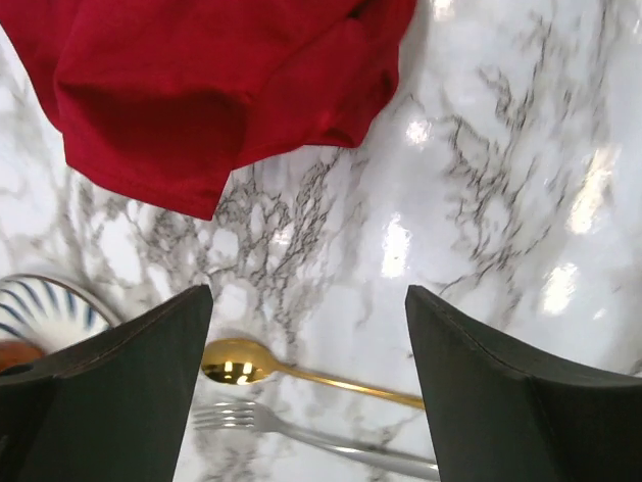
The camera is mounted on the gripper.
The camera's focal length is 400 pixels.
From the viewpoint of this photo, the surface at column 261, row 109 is 20.9 cm away.
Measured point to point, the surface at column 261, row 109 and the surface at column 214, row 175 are 4.4 cm apart.
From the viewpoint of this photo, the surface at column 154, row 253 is 30.4 cm away.
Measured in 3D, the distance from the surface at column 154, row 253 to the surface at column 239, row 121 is 14.4 cm.
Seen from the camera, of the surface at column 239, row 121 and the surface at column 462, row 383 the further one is the surface at column 239, row 121.
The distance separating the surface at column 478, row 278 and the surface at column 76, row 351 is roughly 20.3 cm.
